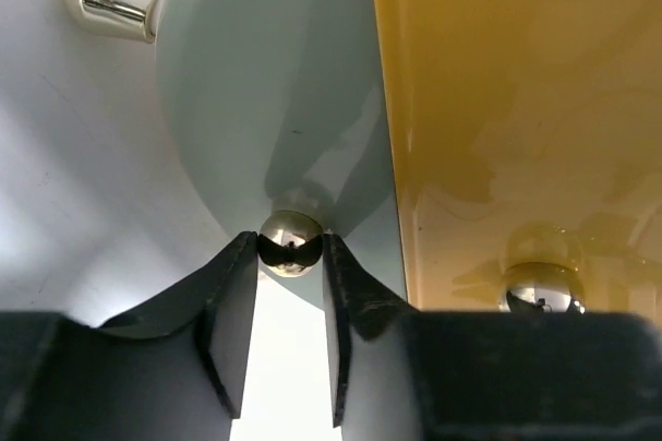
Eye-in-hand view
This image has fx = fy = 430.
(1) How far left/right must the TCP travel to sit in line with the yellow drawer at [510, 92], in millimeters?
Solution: right 43 millimeters
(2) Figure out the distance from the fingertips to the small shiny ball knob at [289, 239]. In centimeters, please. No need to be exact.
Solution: 1 centimeter
